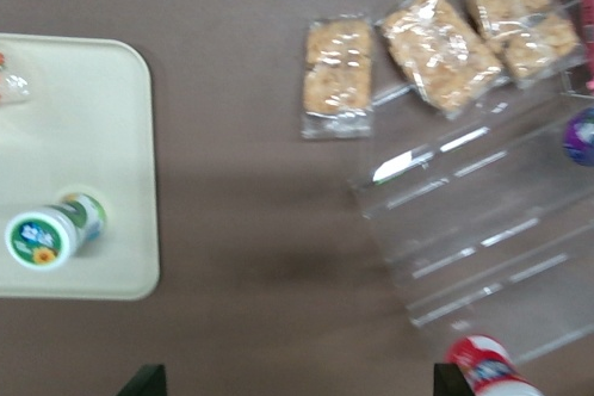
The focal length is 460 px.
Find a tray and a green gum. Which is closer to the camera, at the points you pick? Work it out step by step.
Tray: pixel (124, 162), depth: about 46.7 cm
Green gum: pixel (53, 233), depth: about 39.7 cm
Compare the depths: 39.7 < 46.7
Closer: green gum
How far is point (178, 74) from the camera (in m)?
0.449
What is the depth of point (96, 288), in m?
0.499
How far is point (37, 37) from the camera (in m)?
0.427
